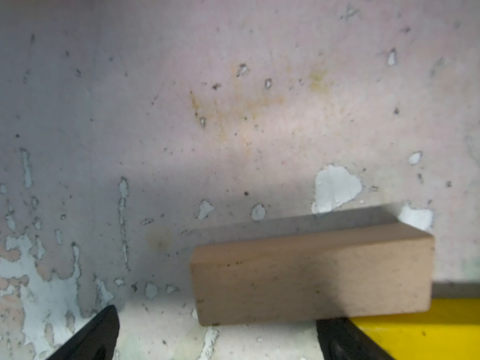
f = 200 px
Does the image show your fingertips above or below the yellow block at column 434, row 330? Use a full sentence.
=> In the image, the fingertips are above the yellow block at column 434, row 330.
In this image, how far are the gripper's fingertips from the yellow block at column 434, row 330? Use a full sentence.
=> The yellow block at column 434, row 330 sits 8.5cm from the gripper's fingertips.
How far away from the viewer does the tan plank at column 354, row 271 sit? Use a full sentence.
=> The distance from the camera to the tan plank at column 354, row 271 is 7.7cm.
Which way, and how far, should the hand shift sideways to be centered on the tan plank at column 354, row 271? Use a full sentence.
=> The off-center distance of the tan plank at column 354, row 271 from the gripper centerline is 5.2cm right.
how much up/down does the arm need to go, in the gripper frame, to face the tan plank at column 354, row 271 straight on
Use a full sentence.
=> The TCP, moving up or down in the tool frame to center on the tan plank at column 354, row 271, needs to go 2.8cm up.
